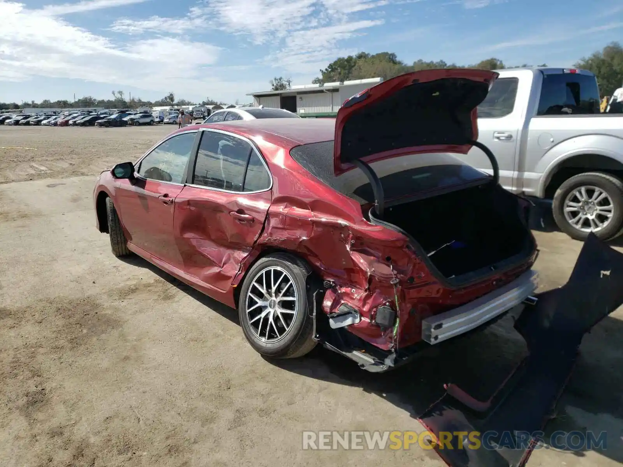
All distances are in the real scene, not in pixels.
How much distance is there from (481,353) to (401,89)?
2.09 metres

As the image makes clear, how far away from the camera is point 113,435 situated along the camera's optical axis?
2744mm

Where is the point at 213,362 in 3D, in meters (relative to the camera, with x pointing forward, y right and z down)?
(3.49, -0.74, 0.98)

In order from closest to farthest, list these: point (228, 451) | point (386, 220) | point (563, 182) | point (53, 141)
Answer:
point (228, 451) → point (386, 220) → point (563, 182) → point (53, 141)

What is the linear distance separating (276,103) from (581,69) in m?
35.8

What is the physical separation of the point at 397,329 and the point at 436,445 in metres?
0.66

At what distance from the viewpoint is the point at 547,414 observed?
276 centimetres

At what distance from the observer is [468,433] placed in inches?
104

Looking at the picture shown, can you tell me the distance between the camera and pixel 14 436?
273 centimetres

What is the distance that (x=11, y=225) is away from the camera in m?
7.25

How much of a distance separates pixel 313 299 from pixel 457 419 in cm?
111

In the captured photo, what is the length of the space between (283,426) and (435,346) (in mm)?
1056

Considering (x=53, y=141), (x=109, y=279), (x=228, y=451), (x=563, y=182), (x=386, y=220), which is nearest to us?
(x=228, y=451)

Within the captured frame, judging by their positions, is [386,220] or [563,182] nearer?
[386,220]

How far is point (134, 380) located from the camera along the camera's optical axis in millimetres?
3277

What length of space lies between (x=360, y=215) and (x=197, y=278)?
1.89 m

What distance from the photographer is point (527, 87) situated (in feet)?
21.0

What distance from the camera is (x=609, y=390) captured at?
311cm

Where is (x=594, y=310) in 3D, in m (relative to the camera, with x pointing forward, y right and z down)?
(3.41, 2.08, 0.57)

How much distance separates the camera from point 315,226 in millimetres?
2992

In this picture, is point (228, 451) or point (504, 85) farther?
point (504, 85)

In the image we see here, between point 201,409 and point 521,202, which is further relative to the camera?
point 521,202

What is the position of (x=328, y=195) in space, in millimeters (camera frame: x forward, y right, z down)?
(2998, 107, -246)
